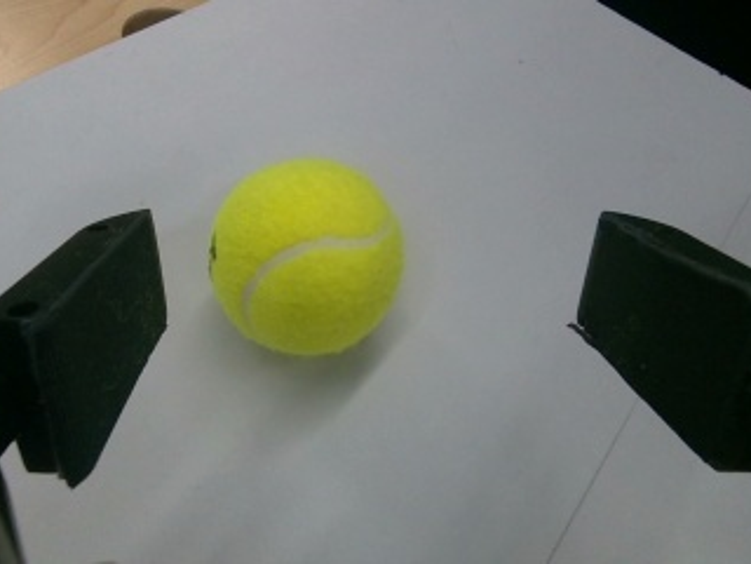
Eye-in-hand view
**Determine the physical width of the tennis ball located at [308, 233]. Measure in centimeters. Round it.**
6

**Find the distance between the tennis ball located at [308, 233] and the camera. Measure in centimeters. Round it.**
15

